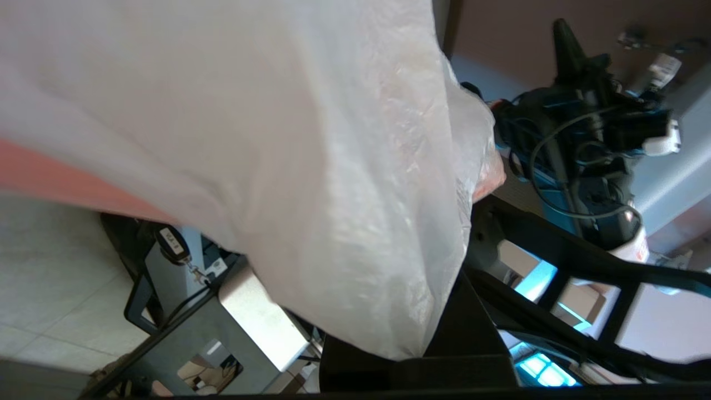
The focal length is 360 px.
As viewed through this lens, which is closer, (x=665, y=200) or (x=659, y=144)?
(x=659, y=144)

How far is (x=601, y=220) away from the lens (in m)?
0.534

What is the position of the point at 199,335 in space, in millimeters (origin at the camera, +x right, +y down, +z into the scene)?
(-181, 151, 422)

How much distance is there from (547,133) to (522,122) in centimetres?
4.2

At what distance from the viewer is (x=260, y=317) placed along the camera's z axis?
1.457ft

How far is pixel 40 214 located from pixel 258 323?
1.558 ft

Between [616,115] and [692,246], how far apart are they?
0.920 metres

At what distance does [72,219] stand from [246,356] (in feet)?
1.555

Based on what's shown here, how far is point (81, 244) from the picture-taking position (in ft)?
2.319

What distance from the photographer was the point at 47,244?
65.8 centimetres

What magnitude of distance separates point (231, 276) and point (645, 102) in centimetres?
52.9

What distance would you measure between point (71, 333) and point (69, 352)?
0.062 metres

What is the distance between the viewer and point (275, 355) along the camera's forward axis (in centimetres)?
45.8

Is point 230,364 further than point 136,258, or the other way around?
point 136,258

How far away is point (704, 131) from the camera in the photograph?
0.519m

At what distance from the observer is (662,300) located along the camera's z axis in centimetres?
123.1

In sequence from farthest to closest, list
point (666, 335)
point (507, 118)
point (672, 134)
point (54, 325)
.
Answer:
point (666, 335), point (54, 325), point (507, 118), point (672, 134)

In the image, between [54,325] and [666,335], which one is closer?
[54,325]

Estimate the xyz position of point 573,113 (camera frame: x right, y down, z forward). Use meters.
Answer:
(0.287, -0.121, 0.468)

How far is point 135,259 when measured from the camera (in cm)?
60.6

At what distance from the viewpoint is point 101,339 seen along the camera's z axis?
879 millimetres

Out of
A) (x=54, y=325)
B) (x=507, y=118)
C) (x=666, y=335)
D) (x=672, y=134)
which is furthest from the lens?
(x=666, y=335)

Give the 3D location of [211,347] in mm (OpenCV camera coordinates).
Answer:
(-170, 169, 430)
